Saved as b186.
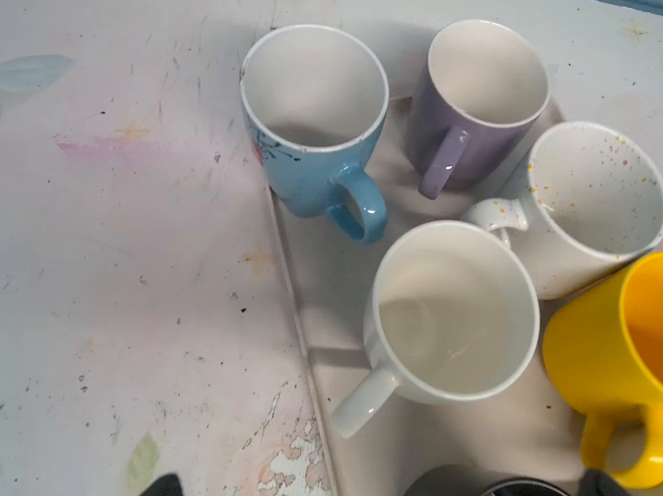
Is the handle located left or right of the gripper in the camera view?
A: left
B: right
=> B
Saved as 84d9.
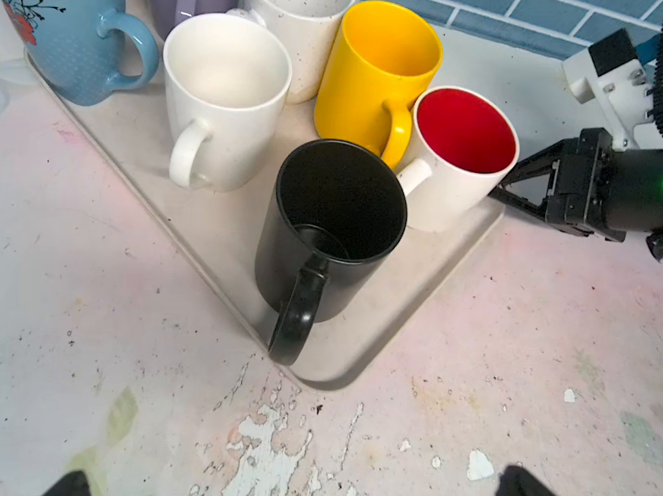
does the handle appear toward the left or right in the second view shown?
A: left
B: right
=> A
